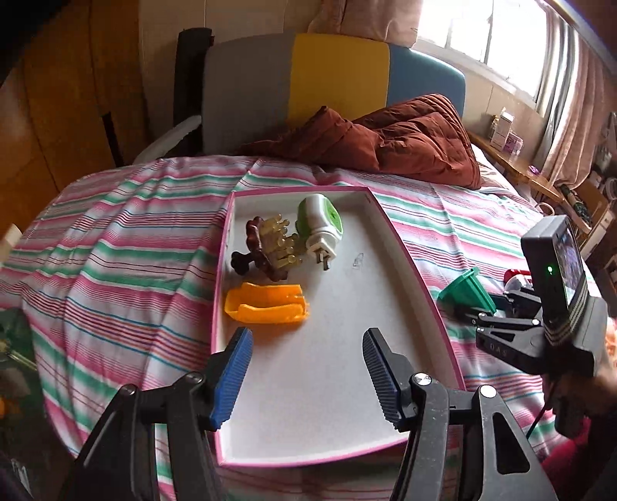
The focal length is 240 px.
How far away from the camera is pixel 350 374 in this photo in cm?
18.0

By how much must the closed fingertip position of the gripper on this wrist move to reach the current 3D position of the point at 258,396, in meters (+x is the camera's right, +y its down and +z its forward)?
(-0.037, 0.065, 0.034)

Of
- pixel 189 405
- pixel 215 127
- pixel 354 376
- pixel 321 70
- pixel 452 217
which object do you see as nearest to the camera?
pixel 189 405

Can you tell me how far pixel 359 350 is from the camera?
19.4 centimetres

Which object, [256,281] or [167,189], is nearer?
[256,281]

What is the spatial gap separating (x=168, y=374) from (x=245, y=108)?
948 mm

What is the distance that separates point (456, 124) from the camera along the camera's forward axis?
0.445 metres

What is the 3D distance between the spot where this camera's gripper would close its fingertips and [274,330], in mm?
79

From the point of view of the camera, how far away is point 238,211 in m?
0.300

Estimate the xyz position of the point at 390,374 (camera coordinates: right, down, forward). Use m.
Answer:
(0.032, 0.040, 0.081)

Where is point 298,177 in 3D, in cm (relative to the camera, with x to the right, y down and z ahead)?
(-1.3, -15.4, 37.5)

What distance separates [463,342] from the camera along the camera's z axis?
200 mm

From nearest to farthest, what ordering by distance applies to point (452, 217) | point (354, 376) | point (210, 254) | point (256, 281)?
point (354, 376)
point (256, 281)
point (210, 254)
point (452, 217)

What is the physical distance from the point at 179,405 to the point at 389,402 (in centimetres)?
7.4

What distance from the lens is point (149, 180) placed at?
37.3 cm

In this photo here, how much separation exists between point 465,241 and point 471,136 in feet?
3.402

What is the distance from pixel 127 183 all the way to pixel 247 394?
18.28 inches

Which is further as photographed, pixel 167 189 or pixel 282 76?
pixel 282 76

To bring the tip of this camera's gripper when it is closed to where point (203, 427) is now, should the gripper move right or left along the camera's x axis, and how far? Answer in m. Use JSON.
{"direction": "left", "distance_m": 0.033}

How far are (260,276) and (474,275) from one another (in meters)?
0.240

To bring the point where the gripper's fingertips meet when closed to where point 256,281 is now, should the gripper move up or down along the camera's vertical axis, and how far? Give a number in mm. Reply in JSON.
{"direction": "up", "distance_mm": 22}

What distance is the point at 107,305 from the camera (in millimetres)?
206

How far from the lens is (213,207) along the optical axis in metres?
0.315

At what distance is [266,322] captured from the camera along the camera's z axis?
196 millimetres

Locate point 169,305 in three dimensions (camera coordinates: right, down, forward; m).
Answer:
(-0.141, 0.037, 0.214)

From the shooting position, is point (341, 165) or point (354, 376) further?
point (341, 165)

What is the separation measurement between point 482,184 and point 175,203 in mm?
727
